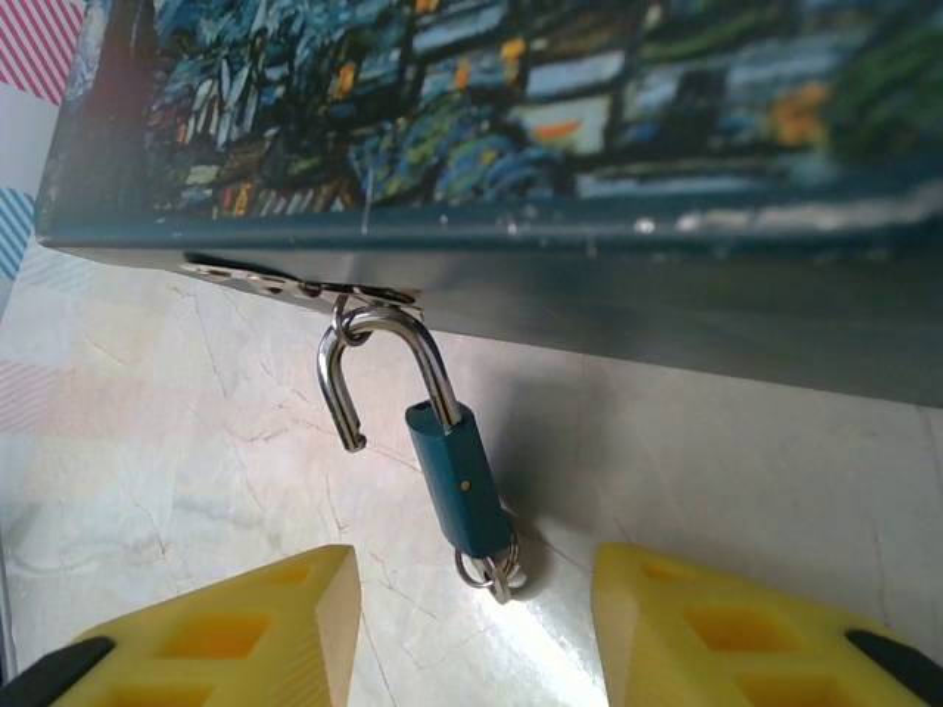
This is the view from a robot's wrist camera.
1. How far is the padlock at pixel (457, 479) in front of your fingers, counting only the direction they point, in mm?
10 millimeters
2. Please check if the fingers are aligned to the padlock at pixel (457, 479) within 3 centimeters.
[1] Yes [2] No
[1]
